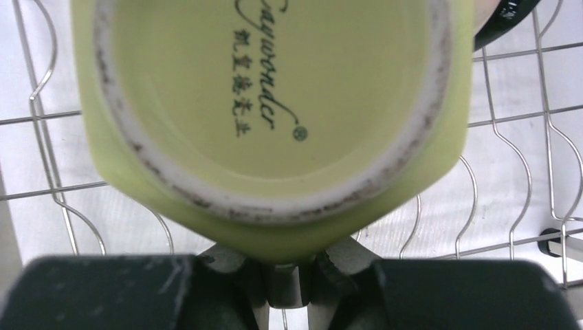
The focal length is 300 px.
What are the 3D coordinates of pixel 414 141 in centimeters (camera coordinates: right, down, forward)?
(2.8, -0.6, 6.8)

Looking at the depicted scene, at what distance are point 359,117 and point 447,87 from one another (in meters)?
0.022

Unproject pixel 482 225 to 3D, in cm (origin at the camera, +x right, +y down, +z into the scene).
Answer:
(15.8, 4.8, 24.5)

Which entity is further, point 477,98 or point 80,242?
point 477,98

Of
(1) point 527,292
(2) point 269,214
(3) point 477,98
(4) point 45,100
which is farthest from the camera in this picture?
(3) point 477,98

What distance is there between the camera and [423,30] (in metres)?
0.069

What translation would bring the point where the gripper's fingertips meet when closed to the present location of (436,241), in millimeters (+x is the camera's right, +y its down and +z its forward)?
(120, 43, 92)

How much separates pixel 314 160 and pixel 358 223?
2.0cm

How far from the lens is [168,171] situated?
0.067 m

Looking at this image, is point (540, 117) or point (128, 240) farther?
point (540, 117)

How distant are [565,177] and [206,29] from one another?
1.016ft

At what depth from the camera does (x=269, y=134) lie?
0.233ft

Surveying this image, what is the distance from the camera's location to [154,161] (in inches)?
2.63

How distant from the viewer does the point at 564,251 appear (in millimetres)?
231

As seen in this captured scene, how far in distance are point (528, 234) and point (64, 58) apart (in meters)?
0.384

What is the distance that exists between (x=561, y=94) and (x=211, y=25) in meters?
0.301

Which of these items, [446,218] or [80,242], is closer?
[80,242]

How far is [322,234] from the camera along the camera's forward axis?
0.074 m

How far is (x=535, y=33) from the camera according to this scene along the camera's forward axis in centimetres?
24.1

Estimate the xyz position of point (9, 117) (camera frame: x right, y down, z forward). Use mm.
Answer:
(-194, -35, 202)

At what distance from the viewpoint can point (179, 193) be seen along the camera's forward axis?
6.7 cm

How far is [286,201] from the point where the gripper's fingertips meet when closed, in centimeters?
8.2

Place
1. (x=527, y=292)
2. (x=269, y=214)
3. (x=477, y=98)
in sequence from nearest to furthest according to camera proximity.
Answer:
(x=527, y=292) → (x=269, y=214) → (x=477, y=98)

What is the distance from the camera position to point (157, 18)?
7.0 centimetres

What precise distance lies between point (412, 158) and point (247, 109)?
0.041 m

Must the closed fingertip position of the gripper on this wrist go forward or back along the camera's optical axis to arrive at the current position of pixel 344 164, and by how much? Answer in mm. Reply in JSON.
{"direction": "back", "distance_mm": 79}

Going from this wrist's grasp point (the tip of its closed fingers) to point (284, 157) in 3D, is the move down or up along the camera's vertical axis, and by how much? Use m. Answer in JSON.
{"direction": "up", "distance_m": 0.020}
